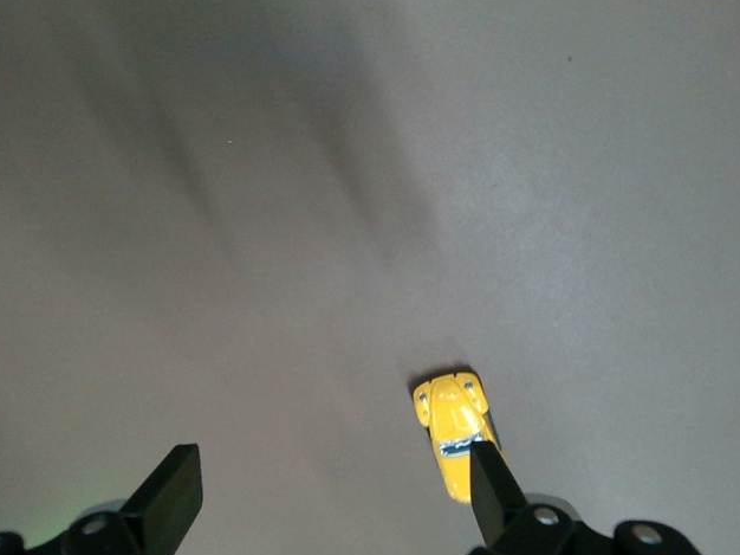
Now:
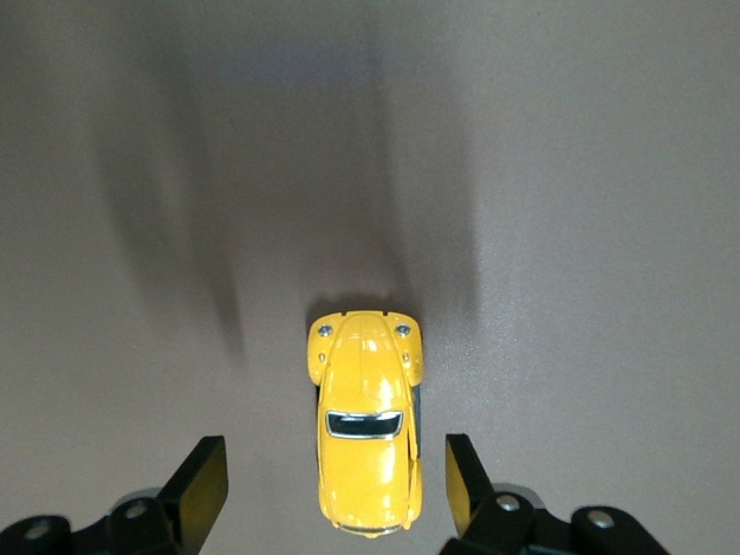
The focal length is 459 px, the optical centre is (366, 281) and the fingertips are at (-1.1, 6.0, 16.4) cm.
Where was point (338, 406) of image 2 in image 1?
[444, 438]
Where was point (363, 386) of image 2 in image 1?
[454, 423]
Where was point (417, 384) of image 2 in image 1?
[486, 413]
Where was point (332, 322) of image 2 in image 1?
[425, 390]
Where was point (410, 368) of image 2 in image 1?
[479, 405]
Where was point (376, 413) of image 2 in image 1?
[468, 437]
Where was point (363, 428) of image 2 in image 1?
[462, 449]
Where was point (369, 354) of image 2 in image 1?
[452, 403]
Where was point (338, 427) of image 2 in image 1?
[447, 451]
